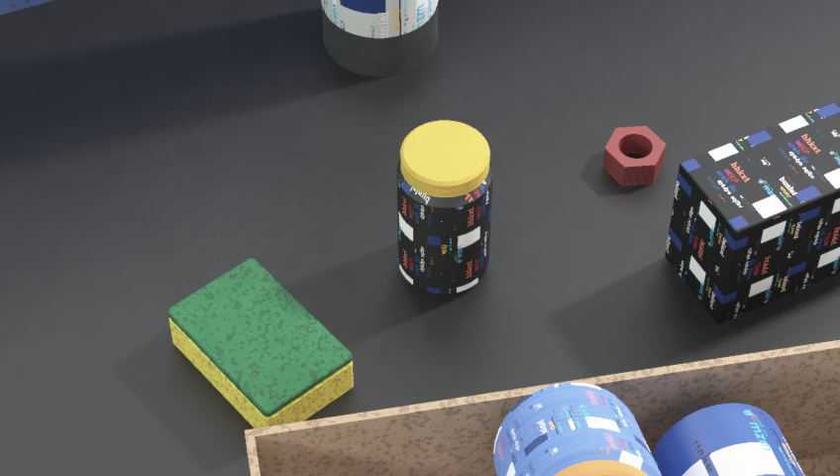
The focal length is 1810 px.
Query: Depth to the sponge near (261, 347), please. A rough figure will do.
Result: ~1.2 m
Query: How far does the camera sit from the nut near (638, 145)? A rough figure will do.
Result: ~1.3 m
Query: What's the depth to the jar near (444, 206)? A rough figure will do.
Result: ~1.2 m
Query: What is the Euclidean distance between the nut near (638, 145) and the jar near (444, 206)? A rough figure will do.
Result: ~0.2 m
